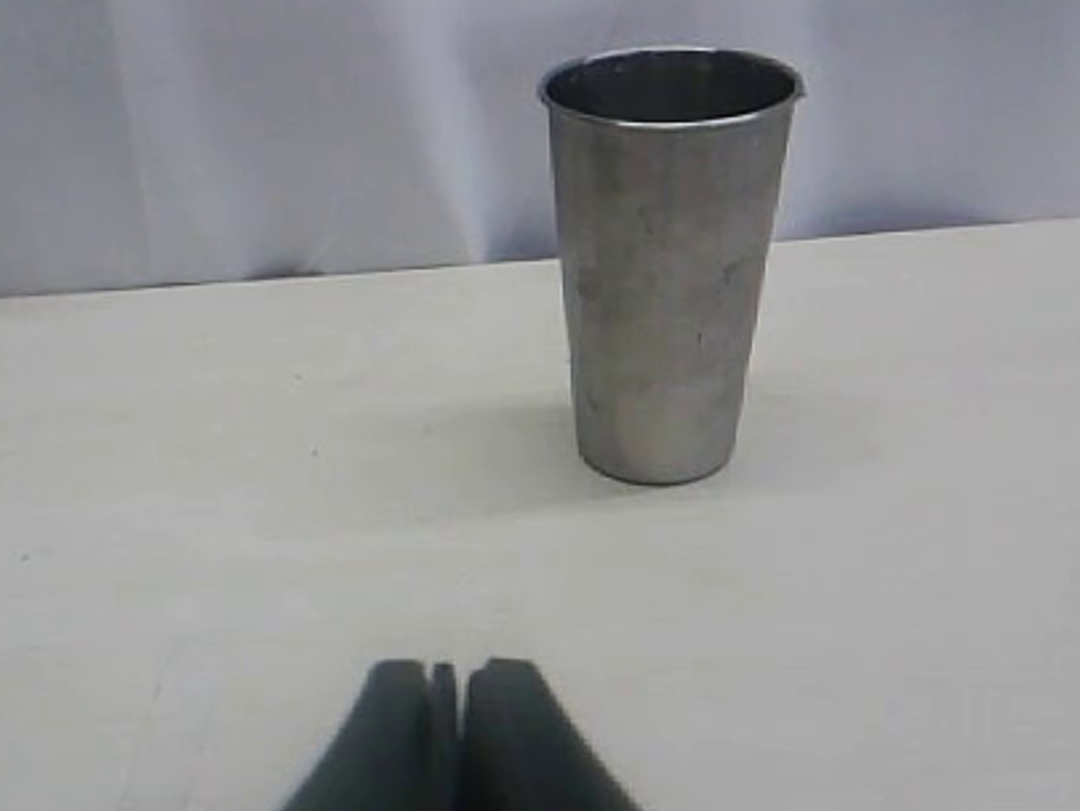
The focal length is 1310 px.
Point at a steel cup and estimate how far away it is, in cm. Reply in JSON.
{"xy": [668, 262], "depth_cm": 43.9}
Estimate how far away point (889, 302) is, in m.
0.61
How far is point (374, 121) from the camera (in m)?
0.64
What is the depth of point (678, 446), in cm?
48.5
